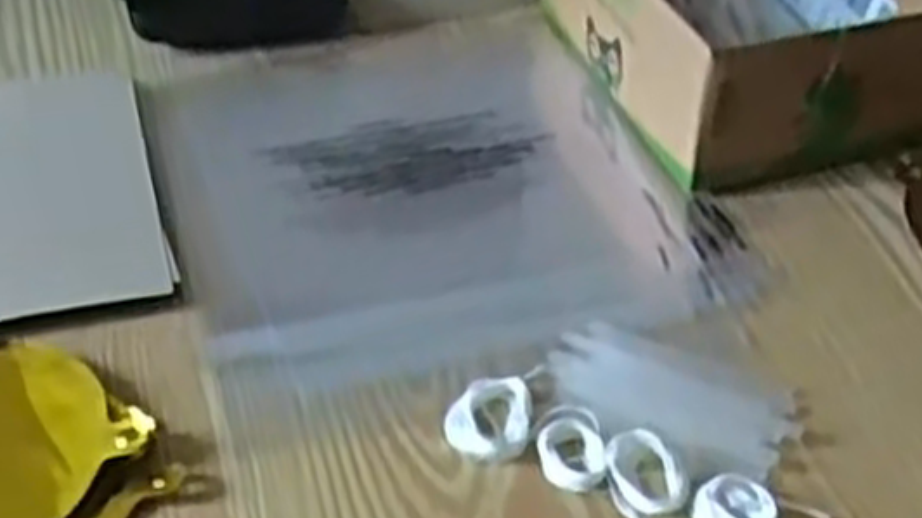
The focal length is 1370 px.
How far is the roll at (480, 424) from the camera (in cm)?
48.5
